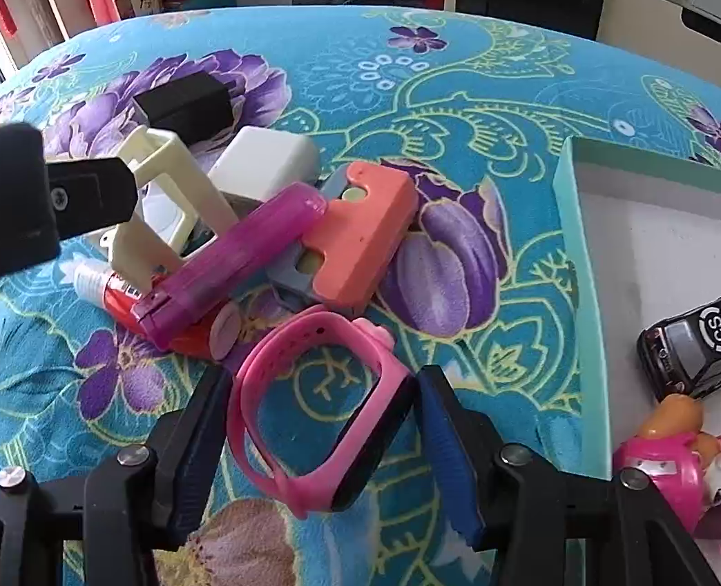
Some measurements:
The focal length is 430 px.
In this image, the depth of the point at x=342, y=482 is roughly 0.094 m.
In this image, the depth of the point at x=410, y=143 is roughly 0.205 m.
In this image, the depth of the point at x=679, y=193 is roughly 0.168 m.
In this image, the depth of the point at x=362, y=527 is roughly 0.111 m.
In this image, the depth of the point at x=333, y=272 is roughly 0.143 m.
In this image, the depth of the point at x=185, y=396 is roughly 0.133 m.
